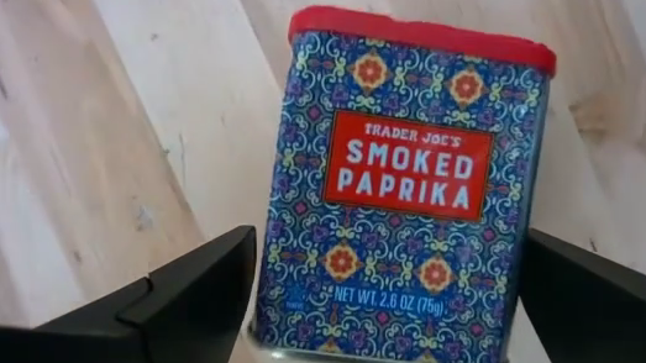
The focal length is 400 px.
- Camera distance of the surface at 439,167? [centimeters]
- 8.7cm
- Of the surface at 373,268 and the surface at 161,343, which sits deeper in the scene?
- the surface at 373,268
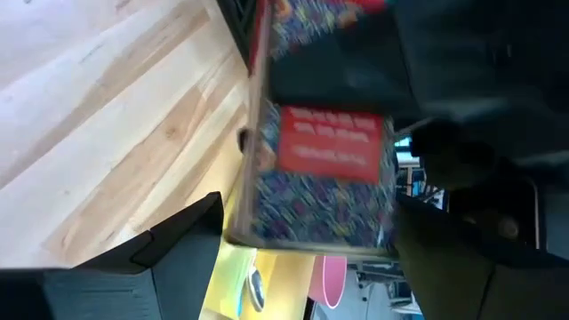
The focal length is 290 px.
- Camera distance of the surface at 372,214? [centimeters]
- 7.4cm
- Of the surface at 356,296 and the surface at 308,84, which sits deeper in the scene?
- the surface at 356,296
